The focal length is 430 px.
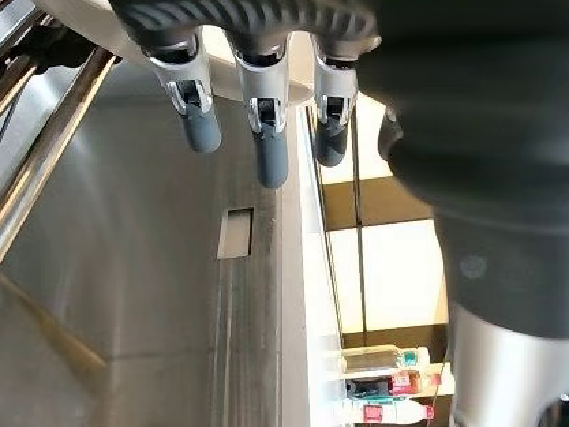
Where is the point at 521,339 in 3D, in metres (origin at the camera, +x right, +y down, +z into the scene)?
(0.035, 0.018, 0.060)

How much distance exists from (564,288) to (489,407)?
0.03m

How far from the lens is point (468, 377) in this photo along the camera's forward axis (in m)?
0.07

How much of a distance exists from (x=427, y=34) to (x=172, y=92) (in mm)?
115

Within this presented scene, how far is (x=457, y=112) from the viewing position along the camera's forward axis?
55 mm

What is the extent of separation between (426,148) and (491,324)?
1.11 inches

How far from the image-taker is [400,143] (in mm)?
65

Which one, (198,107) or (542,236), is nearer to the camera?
(542,236)

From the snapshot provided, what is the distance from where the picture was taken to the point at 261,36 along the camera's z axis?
98mm

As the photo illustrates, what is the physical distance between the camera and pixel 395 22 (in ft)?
0.19

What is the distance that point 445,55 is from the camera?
54mm

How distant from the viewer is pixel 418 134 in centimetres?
6.1

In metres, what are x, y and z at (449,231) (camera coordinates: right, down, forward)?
(0.024, 0.003, 0.062)

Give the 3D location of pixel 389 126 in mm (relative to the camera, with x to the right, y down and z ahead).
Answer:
(22, -18, 88)

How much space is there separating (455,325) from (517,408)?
0.052ft

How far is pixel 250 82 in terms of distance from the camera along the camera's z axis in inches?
6.07

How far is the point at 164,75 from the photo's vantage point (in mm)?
145

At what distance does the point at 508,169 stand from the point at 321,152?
0.450 ft

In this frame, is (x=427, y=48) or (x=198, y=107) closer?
(x=427, y=48)

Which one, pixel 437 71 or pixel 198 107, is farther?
pixel 198 107
